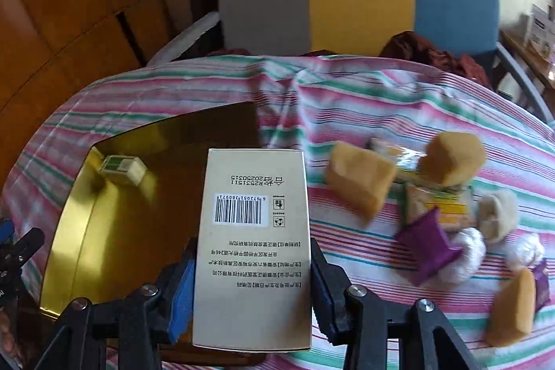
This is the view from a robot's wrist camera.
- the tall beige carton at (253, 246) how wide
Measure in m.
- The tall beige carton at (253, 246): about 0.050 m.
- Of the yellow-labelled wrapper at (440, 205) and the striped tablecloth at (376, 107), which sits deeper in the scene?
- The striped tablecloth, it's more distant.
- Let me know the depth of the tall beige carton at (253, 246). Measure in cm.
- Estimated at 10.3 cm.
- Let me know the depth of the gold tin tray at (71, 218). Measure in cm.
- Looks like 27.1 cm.
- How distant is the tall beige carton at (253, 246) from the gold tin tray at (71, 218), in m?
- I get 0.306 m.
